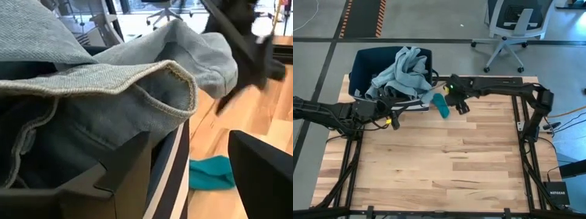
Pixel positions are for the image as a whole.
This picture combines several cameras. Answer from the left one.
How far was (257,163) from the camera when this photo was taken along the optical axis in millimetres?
76

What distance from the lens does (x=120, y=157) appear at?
80 mm

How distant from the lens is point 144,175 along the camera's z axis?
9.0 centimetres

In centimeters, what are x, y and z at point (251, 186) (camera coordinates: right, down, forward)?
(3.5, 2.5, 8.2)

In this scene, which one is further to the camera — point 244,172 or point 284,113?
point 284,113

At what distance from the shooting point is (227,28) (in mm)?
279

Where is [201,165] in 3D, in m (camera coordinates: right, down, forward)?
(0.098, 0.099, 0.446)

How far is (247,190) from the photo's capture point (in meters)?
0.085

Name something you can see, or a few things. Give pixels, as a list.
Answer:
- light grey-blue garment [29,61]

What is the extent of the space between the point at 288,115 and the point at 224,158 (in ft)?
0.629

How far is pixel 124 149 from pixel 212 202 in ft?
1.185

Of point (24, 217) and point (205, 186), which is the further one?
point (205, 186)

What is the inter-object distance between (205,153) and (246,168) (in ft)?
1.353

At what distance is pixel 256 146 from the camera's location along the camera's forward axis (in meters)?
0.083

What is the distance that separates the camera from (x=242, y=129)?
0.515 m

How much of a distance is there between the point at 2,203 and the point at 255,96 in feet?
2.066

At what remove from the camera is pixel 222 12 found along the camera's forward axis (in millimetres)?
273

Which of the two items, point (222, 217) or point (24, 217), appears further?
point (222, 217)
